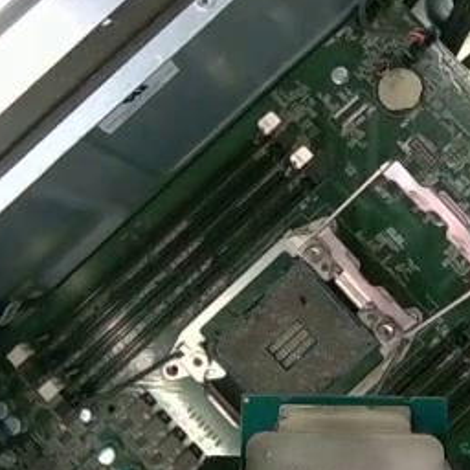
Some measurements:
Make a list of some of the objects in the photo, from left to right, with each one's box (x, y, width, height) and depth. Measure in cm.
- black RAM slot: [386, 340, 66, 53]; 31.9 cm
- black RAM slot: [400, 352, 63, 45]; 32.0 cm
- black RAM slot: [422, 354, 46, 43]; 31.9 cm

